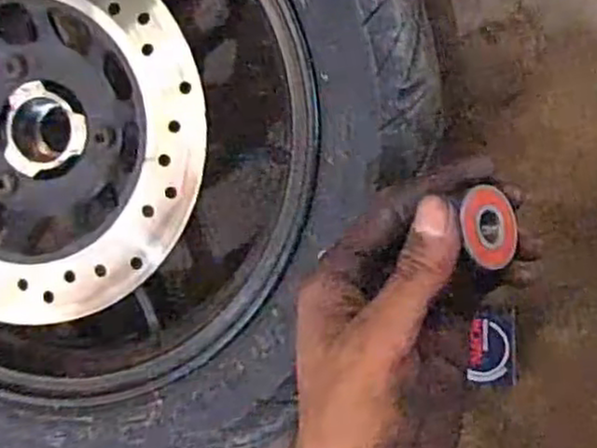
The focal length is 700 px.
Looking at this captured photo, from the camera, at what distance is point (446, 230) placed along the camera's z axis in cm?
27.2

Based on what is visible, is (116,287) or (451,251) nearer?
(451,251)

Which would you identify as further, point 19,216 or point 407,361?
point 19,216

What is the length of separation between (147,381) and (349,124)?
0.191m

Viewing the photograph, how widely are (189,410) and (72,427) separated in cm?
7.7

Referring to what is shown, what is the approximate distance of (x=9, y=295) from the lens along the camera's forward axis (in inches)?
16.51

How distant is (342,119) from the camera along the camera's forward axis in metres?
0.380

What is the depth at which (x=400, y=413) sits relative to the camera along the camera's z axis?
0.862 feet

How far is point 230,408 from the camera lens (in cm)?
42.4

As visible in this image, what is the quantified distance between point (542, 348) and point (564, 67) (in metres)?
0.182

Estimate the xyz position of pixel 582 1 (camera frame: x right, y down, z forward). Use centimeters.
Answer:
(17.9, -14.0, 41.6)

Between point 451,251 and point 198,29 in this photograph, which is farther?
point 198,29

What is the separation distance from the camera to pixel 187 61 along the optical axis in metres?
0.378

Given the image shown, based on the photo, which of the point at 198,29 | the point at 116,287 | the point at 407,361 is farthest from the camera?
the point at 198,29

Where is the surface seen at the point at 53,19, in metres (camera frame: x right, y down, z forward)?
(-0.136, -0.116, 0.403)

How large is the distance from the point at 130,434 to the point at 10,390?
82 mm

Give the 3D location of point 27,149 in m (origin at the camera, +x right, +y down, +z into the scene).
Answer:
(-0.160, -0.046, 0.438)

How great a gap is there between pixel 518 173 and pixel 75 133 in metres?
0.270

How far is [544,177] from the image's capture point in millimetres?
437

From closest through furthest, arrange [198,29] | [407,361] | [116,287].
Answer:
[407,361]
[116,287]
[198,29]

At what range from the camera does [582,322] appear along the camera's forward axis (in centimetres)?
44.2

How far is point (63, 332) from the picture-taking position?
46.1 centimetres

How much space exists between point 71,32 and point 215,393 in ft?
0.721
